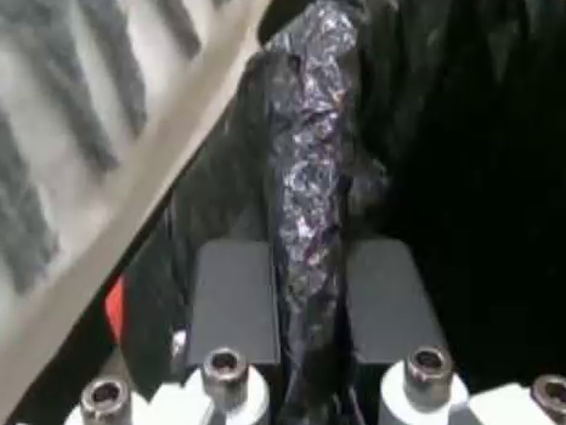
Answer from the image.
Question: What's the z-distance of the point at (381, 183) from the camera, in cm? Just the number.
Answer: 15.5

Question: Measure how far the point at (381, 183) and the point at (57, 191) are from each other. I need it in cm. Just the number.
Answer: 20.6

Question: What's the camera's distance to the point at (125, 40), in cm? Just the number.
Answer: 34.7

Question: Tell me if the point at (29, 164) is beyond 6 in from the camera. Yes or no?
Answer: yes

